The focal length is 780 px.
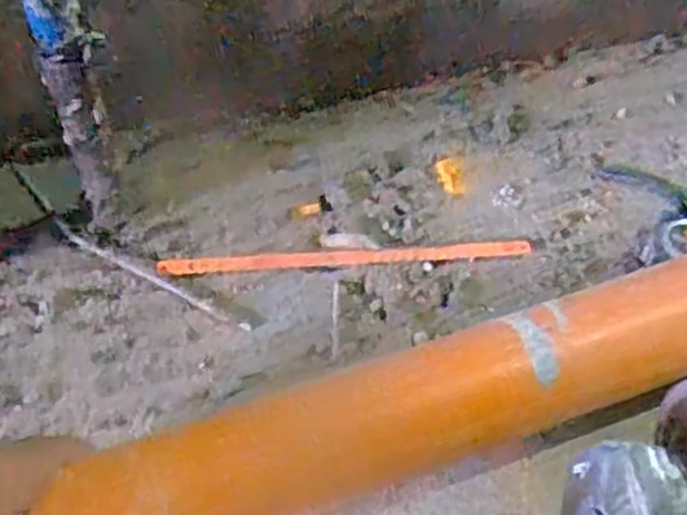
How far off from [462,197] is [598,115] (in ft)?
0.556

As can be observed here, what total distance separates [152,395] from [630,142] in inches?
19.72

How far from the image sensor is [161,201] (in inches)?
26.00

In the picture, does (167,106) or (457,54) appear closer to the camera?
(167,106)

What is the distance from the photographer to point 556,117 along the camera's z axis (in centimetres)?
76.1

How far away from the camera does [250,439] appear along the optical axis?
0.507 m

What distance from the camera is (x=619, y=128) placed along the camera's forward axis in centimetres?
76.0

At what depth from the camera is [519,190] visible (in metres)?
0.729

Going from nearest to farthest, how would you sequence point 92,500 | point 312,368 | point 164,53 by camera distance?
point 92,500, point 312,368, point 164,53

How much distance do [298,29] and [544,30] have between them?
24.3cm

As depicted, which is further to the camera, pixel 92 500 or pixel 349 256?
pixel 349 256

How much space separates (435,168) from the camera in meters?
0.724

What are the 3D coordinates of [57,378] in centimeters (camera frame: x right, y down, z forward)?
(-21.0, 8.9, 57.6)

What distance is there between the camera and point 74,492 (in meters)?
0.437

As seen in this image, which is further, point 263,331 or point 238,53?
point 238,53

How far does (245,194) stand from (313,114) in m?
0.107

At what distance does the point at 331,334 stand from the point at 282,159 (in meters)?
0.174

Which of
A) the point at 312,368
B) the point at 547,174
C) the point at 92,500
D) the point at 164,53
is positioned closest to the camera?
the point at 92,500

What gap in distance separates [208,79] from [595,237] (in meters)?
0.371

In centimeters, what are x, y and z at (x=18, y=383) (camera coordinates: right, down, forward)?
(-23.7, 9.2, 57.0)

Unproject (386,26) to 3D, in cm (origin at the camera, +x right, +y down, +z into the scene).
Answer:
(4.0, -21.6, 73.1)

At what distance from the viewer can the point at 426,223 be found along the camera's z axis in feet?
2.286

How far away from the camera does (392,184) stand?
0.709m
